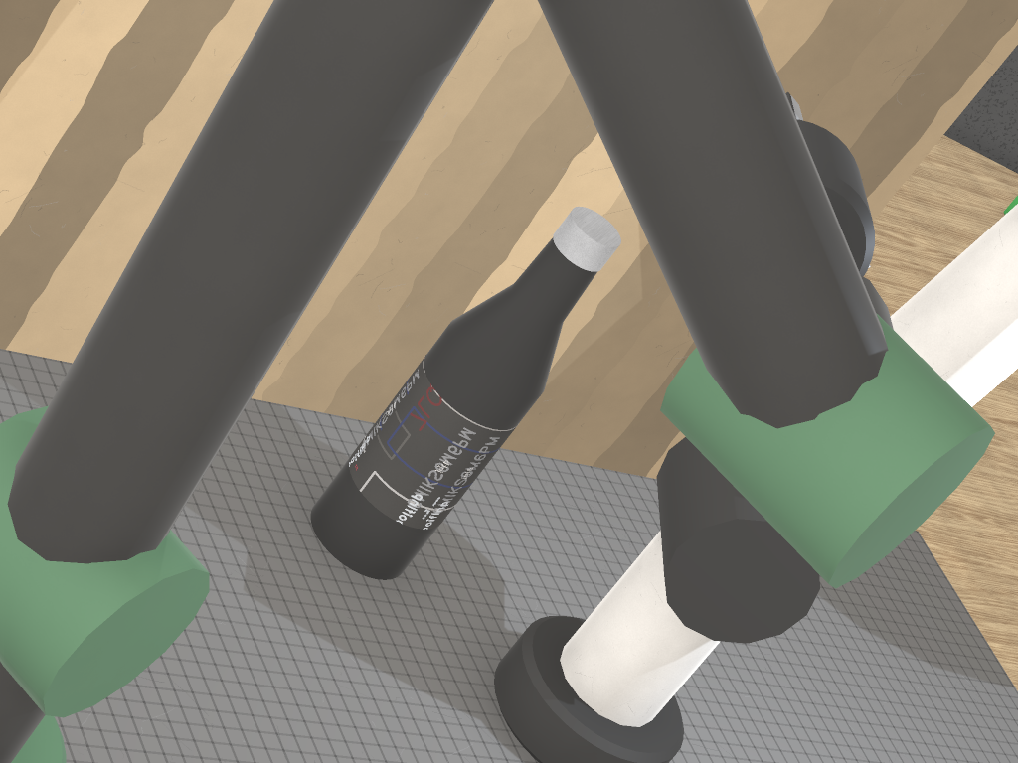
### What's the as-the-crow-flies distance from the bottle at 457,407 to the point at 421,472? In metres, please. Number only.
0.04

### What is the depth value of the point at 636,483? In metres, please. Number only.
1.84

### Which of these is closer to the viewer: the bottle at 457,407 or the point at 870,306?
point at 870,306

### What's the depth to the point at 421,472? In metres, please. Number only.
1.57

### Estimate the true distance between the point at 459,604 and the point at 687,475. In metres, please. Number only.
0.17

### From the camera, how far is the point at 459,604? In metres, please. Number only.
1.63

